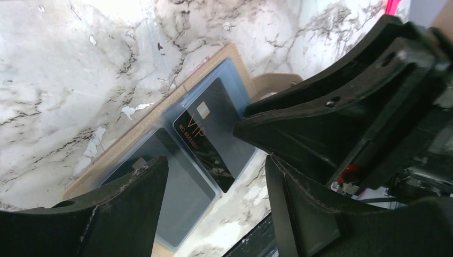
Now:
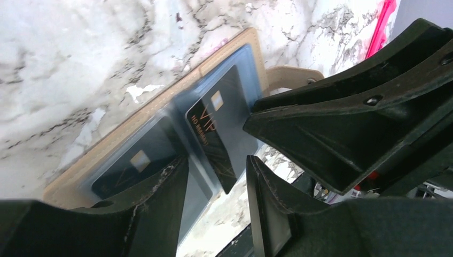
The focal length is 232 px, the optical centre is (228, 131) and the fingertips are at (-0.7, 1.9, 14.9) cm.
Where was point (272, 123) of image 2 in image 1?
[255, 128]
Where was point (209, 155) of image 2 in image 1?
[200, 158]
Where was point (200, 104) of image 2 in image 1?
[186, 115]
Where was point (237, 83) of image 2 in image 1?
[224, 93]
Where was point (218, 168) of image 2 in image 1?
[212, 170]
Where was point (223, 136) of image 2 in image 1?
[214, 141]
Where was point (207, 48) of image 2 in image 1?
[190, 67]
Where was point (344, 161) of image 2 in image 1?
[321, 158]
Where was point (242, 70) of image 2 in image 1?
[226, 81]
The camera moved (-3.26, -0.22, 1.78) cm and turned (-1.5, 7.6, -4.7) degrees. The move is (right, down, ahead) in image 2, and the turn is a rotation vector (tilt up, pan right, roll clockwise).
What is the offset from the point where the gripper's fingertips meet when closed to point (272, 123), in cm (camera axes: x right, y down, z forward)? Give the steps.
In image 1: (255, 128)
Lens distortion: small
Corrected for the turn = (255, 128) rotated by (1.5, -7.6, 4.7) degrees = (225, 123)
Shift in x = 225 - 272 = -47 px
Pixels from centre = 225 - 228 = -3 px
Depth = (focal length × move right - pixels from centre × move ahead) / shift = (232 × (-3.26) - (-3) × 1.78) / (-47) = (-756.32 - (-5.34)) / (-47) = -750.98 / (-47) = 16.0 cm
Right of the camera = (x - centre x) × depth / focal length = (272 - 228) × 16.0 / 232 = 3.0 cm
Down from the camera = (y - centre y) × depth / focal length = (123 - 131) × 16.0 / 232 = -0.6 cm
Offset = (right, down, depth) - fingertips = (3.0, -0.6, 16.0) - (-0.7, 1.9, 14.9) = (3.7, -2.5, 1.1) cm
If I closed now, would that point be between the fingertips? no
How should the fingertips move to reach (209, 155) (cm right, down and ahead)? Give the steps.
In image 1: (200, 158)
Lens distortion: small
Corrected for the turn = (200, 158) rotated by (1.5, -7.6, 4.7) degrees = (166, 149)
Shift in x = 166 - 209 = -43 px
Pixels from centre = 166 - 228 = -62 px
Depth = (focal length × move right - pixels from centre × move ahead) / shift = (232 × (-3.26) - (-62) × 1.78) / (-43) = (-756.32 - (-110.36)) / (-43) = -645.96 / (-43) = 15.0 cm
Right of the camera = (x - centre x) × depth / focal length = (209 - 228) × 15.0 / 232 = -1.2 cm
Down from the camera = (y - centre y) × depth / focal length = (155 - 131) × 15.0 / 232 = 1.6 cm
Offset = (right, down, depth) - fingertips = (-1.2, 1.6, 15.0) - (-0.7, 1.9, 14.9) = (-0.5, -0.3, 0.1) cm
If I closed now, would that point be between the fingertips? yes
